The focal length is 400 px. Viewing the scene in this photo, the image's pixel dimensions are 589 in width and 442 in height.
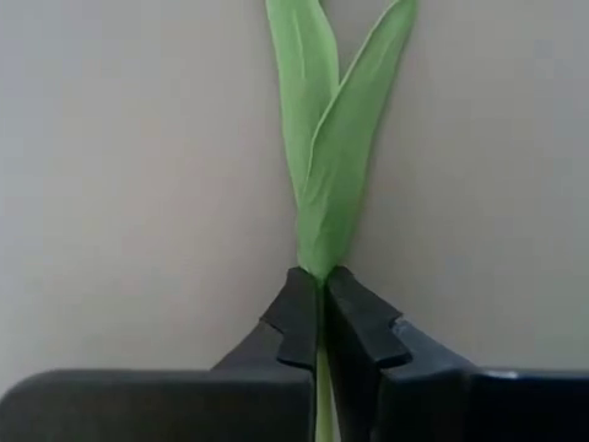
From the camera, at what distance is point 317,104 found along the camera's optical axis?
0.349ft

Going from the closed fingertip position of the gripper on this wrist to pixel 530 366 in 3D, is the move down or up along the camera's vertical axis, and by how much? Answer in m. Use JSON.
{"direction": "down", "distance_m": 0.020}

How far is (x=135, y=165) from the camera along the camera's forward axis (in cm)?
10.9

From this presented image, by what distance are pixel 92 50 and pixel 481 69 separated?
0.366 ft

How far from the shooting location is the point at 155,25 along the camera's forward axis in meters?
0.11

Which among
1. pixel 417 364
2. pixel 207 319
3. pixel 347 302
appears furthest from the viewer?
pixel 207 319

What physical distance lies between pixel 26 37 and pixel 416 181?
0.387ft

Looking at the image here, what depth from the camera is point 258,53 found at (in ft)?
0.37

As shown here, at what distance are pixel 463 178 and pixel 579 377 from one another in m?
0.08

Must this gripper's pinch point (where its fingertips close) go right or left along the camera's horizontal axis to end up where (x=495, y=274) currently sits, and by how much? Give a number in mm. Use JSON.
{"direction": "right", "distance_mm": 49}

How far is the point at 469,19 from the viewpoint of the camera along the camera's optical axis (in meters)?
0.12

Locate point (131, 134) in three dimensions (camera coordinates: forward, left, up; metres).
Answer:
(0.109, 0.045, 0.024)

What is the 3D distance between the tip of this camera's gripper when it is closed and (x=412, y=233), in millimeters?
31

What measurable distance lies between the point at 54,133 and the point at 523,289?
0.14 meters

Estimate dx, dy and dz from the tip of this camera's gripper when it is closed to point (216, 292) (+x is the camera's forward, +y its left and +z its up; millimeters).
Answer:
(-3, 28, 1)

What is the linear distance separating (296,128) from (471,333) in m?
0.07

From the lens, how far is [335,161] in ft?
0.34

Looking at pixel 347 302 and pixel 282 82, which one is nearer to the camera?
pixel 347 302

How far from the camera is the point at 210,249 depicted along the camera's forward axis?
0.11 m

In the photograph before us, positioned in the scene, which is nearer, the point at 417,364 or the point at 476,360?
the point at 417,364

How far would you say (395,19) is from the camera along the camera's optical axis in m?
0.11

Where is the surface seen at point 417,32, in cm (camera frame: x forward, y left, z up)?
(11.5, -3.5, 5.4)

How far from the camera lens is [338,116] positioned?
104 millimetres

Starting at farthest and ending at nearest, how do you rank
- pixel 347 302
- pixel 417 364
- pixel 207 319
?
1. pixel 207 319
2. pixel 347 302
3. pixel 417 364

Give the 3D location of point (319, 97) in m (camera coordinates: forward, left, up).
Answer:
(0.106, -0.007, 0.033)

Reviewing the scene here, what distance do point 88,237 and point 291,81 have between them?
69 millimetres
